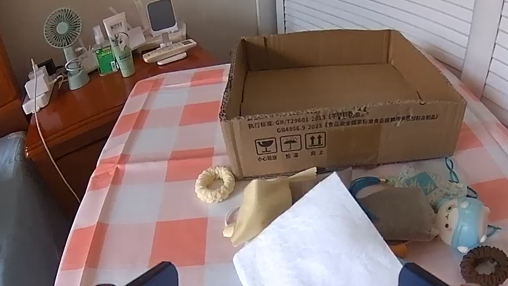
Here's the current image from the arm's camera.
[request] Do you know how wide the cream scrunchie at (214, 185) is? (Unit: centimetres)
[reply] Close to 4.3 cm.
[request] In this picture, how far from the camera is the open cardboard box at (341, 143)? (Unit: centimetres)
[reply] The camera is 33.8 cm from the open cardboard box at (341, 143).
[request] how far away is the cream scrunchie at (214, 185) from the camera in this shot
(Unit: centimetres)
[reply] Approximately 35.9 cm.
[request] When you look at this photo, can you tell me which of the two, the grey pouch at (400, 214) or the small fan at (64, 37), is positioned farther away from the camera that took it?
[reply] My answer is the small fan.
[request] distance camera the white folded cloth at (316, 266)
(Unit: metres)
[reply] The white folded cloth at (316, 266) sits about 0.226 m away.
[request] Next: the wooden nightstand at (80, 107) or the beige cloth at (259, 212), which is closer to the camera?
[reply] Pretty sure it's the beige cloth.
